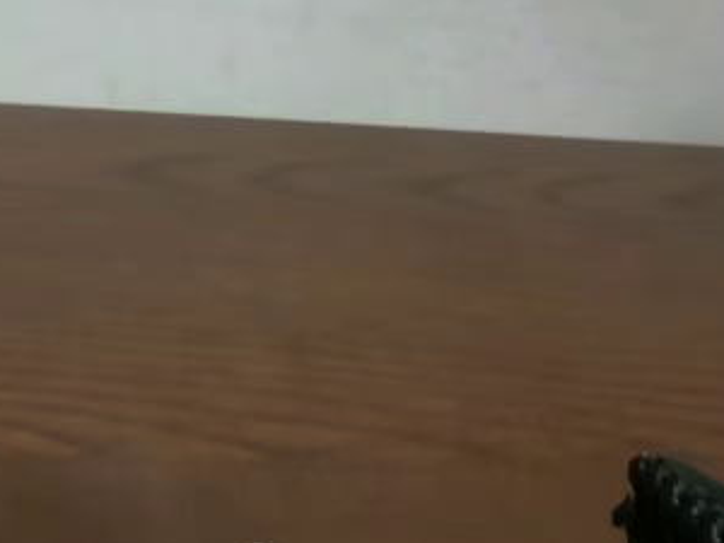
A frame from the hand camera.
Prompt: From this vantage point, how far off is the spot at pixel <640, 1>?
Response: 631 millimeters

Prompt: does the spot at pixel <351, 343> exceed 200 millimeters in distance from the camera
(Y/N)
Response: Y

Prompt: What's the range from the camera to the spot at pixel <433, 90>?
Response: 640 millimeters

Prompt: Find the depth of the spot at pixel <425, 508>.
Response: 324 millimeters

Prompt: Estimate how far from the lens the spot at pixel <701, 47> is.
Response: 664 millimeters

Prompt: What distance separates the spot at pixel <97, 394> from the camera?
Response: 339 millimeters

